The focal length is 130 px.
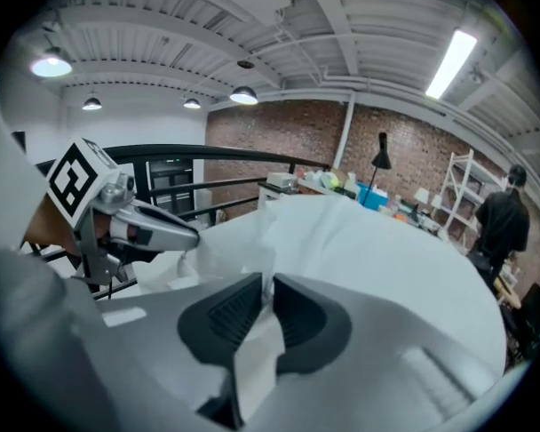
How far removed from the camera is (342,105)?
6.734ft

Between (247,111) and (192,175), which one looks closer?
(247,111)

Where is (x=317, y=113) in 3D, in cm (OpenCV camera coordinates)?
(106.3, -224.9, 240.5)

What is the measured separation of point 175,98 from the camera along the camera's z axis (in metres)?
3.299

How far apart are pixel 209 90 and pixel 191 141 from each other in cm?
224.0

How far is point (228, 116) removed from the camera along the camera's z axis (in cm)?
402.1

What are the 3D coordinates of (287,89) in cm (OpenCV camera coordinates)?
(46.7, -326.9, 263.2)

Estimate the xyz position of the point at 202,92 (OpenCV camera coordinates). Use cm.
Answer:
(-258.8, -476.5, 363.4)

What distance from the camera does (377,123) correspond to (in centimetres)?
177.6

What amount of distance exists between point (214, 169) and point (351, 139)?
5.038m

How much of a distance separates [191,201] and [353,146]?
657.9cm

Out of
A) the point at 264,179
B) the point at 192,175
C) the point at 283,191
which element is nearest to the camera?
the point at 283,191

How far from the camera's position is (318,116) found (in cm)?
242.1

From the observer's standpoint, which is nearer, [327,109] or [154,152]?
[154,152]

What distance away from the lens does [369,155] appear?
207.0 centimetres

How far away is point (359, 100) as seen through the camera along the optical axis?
1.790 m

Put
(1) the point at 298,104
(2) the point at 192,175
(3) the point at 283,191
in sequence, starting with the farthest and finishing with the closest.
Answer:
1. (2) the point at 192,175
2. (1) the point at 298,104
3. (3) the point at 283,191

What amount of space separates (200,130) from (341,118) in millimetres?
5562

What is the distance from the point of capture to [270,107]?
3.009 metres

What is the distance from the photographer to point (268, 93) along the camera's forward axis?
268.7 cm

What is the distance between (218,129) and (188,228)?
587.3cm

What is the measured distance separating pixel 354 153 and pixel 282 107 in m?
2.138
